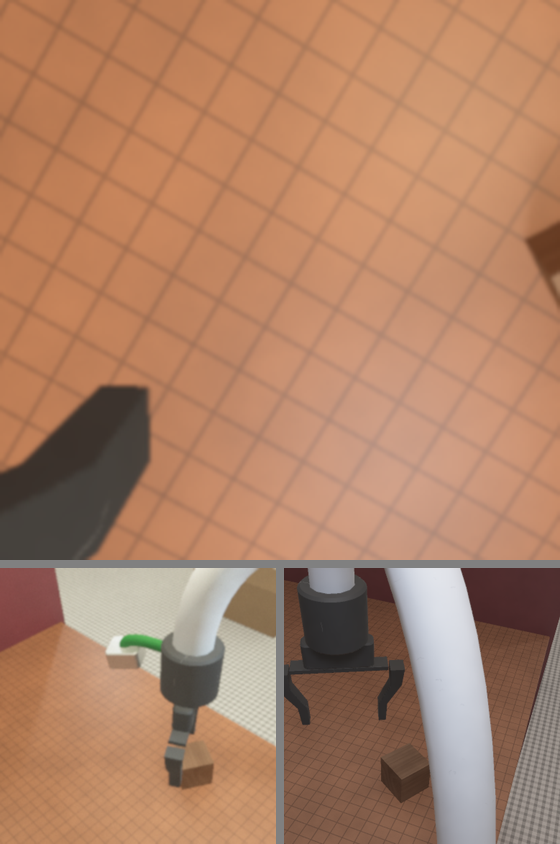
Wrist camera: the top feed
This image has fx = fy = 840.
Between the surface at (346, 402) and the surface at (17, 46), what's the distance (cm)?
About 16.9 cm
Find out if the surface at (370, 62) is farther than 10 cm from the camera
Yes
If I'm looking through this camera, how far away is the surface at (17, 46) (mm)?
About 295 mm
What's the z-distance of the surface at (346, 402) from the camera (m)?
About 0.312 m
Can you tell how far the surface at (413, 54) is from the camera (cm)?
About 27.7 cm
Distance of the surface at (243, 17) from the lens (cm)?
About 28.2 cm
